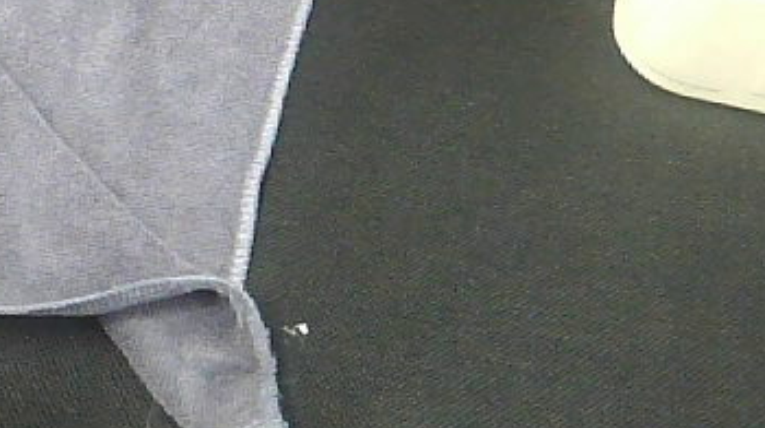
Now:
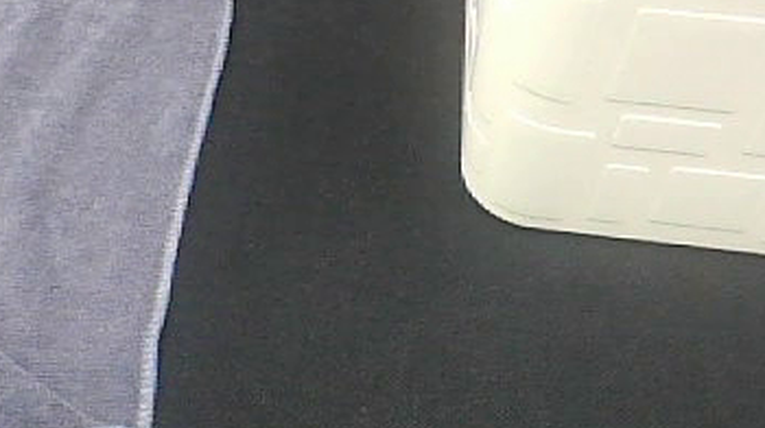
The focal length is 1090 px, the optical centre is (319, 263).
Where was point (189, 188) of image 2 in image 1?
[307, 14]
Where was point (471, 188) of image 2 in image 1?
[620, 44]
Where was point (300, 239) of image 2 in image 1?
[423, 83]
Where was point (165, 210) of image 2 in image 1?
[279, 37]
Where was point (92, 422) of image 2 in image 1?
[186, 265]
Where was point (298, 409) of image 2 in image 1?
[401, 273]
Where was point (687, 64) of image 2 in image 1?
out of view
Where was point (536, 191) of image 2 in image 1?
[697, 56]
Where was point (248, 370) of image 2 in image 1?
[352, 224]
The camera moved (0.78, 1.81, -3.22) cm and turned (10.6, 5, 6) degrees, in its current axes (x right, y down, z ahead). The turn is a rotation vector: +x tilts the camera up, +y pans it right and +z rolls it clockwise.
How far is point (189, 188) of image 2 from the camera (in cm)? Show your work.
Same point in image 1: (307, 14)
Lens distortion: small
Corrected for the turn = (307, 14) rotated by (-10.6, -5, -6) degrees = (198, 226)
Shift in y = 226 − 188 = 38 px
Pixels from centre = 226 − 263 = -37 px
Depth = (focal length × move down − pixels from centre × move ahead) / shift = (1090 × 1.81 − (-37) × (-3.22)) / 38 = (1972.9 − 119.14) / 38 = 1853.76 / 38 = 48.8 cm
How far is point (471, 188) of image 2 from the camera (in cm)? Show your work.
Same point in image 1: (620, 44)
Lens distortion: small
Corrected for the turn = (620, 44) rotated by (-10.6, -5, -6) degrees = (501, 226)
Shift in y = 226 − 188 = 38 px
Pixels from centre = 226 − 263 = -37 px
Depth = (focal length × move down − pixels from centre × move ahead) / shift = (1090 × 1.81 − (-37) × (-3.22)) / 38 = (1972.9 − 119.14) / 38 = 1853.76 / 38 = 48.8 cm
